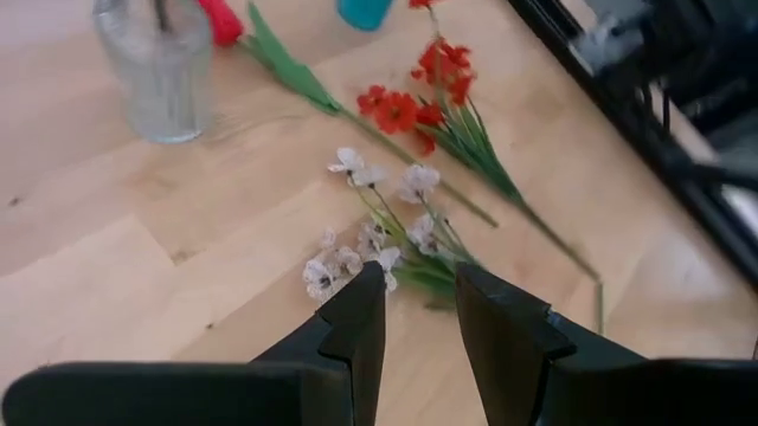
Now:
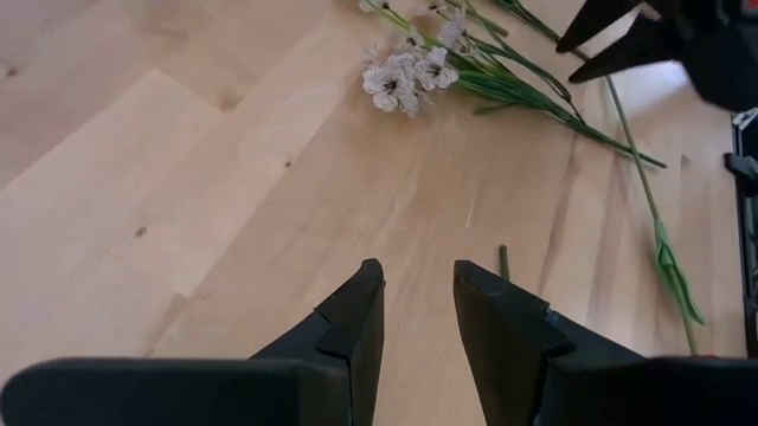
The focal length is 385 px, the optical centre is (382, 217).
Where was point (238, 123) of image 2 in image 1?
[181, 278]
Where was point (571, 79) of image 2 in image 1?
hidden
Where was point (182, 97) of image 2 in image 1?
[143, 245]
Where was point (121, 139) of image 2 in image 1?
[72, 275]
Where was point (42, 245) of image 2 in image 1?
out of view
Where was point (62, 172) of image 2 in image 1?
[7, 297]
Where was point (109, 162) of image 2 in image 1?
[51, 295]
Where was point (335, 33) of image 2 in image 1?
[314, 203]
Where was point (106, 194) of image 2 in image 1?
[33, 324]
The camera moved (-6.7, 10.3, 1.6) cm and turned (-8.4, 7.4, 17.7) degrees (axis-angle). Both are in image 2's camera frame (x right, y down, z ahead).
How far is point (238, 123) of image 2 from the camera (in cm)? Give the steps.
Match in image 1: (181, 278)
Lens distortion: small
With the camera's turn undone = (181, 278) rotated by (8.4, -7.4, -17.7) degrees = (141, 293)
Disparity in y = 293 - 123 = 170 px
Pixels from centre = 293 - 217 = 76 px
Depth = (focal length * move down - pixels from centre * move ahead) / disparity = (385 * 10.3 - 76 * 1.6) / 170 = (3965.5 - 121.6) / 170 = 3843.9 / 170 = 22.6 cm
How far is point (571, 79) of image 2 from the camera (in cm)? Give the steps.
Match in image 1: hidden, so can't triangulate
Estimated depth ≈ 30.8 cm
